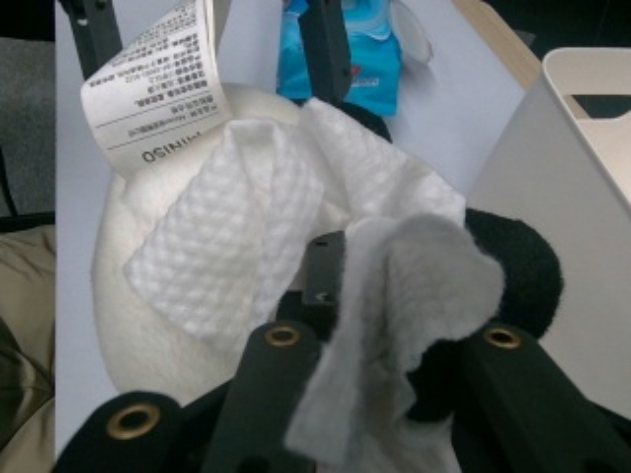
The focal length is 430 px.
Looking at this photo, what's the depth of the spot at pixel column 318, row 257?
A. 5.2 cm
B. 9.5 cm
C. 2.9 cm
B
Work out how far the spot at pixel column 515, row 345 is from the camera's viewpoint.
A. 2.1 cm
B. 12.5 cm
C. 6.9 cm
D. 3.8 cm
C
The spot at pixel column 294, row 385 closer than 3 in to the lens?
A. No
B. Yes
B
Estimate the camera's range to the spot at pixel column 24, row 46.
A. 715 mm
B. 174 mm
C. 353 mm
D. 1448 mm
D
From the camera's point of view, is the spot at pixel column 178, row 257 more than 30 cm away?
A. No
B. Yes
A
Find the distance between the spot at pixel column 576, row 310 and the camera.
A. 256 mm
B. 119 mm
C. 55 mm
A
